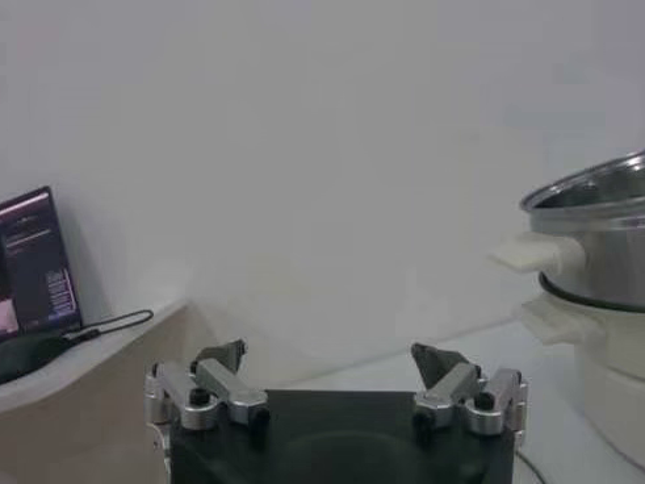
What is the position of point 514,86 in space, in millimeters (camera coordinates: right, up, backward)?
(288, 234, -654)

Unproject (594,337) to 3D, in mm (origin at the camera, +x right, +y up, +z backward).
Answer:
(201, -71, -322)

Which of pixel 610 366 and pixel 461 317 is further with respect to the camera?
pixel 461 317

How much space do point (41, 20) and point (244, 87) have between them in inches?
15.03

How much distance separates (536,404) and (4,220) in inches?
34.30

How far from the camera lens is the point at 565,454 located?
391 millimetres

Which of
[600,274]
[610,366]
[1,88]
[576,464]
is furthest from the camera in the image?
[1,88]

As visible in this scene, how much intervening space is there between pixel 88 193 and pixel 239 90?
12.91 inches

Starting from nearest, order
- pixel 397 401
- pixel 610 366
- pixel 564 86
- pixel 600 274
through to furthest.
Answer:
pixel 397 401 → pixel 600 274 → pixel 610 366 → pixel 564 86

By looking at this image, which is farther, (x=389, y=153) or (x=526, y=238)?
(x=389, y=153)

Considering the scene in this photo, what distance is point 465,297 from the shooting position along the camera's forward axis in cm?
69.7

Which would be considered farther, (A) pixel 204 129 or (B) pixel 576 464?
(A) pixel 204 129

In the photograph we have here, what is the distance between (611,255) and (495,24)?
49.3 cm

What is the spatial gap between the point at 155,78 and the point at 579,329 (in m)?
0.702

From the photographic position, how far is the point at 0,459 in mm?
839

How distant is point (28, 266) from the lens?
0.739m

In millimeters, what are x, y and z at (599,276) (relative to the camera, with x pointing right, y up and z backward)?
(193, -24, -302)

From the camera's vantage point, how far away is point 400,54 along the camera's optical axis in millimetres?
668

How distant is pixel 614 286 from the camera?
0.970 feet

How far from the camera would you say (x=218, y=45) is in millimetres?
699

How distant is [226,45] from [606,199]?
58.2 centimetres

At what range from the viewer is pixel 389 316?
71.5 centimetres

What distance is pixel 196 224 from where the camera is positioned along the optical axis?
73.8cm
